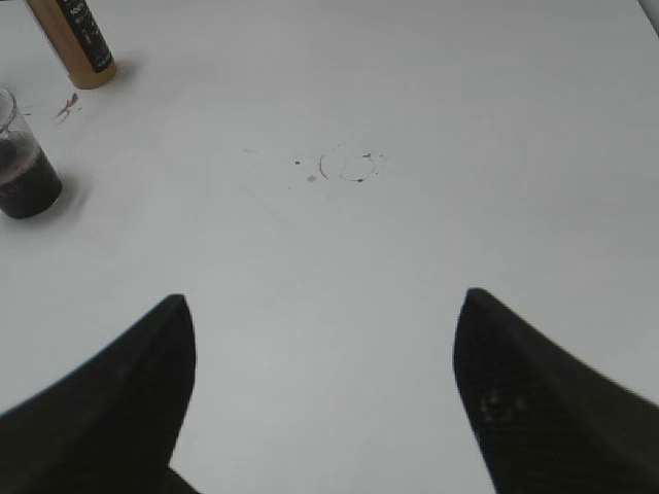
nearer the camera? the spot at pixel (213, 50) or the spot at pixel (191, 439) the spot at pixel (191, 439)
From where the camera stands, is the spot at pixel (460, 295) or the spot at pixel (319, 76) closer? the spot at pixel (460, 295)
I need to know: is the spot at pixel (550, 187) nearer the camera than the spot at pixel (285, 60) is? Return a boolean. true
Measure how far the spot at pixel (460, 295) and the spot at pixel (285, 60) are from each other. 0.32 metres
Depth of the spot at pixel (50, 161) from the viewer? 0.48 metres
